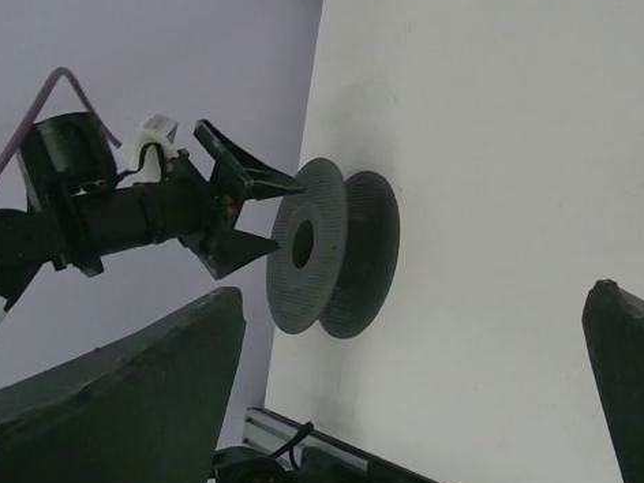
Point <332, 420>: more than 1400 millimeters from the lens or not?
Nope.

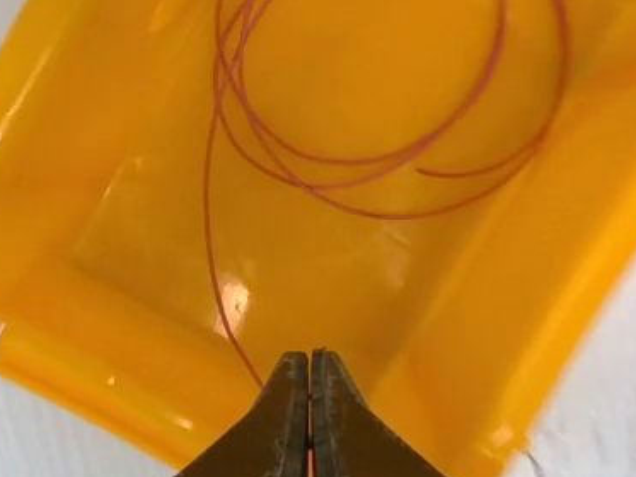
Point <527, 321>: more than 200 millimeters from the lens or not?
Nope.

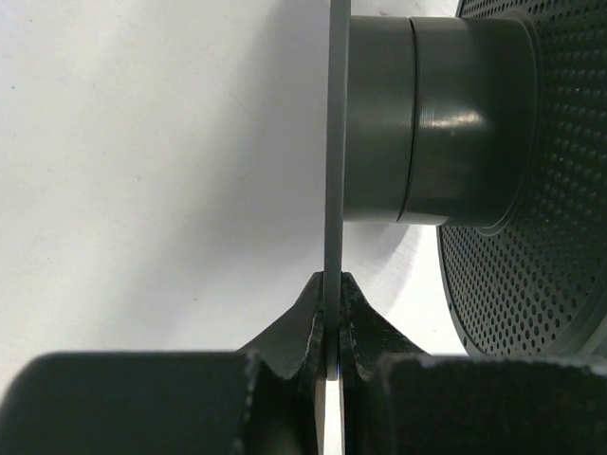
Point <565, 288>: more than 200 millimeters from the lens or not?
Nope.

